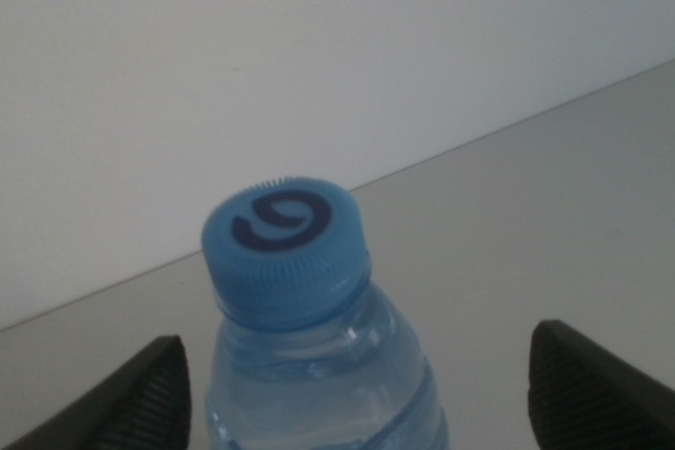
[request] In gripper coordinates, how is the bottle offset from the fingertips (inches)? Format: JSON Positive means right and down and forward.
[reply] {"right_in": -0.6, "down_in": 4.2, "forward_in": 5.3}
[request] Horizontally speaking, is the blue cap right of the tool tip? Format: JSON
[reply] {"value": false}
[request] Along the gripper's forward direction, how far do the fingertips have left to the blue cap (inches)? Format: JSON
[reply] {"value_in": 9.2}
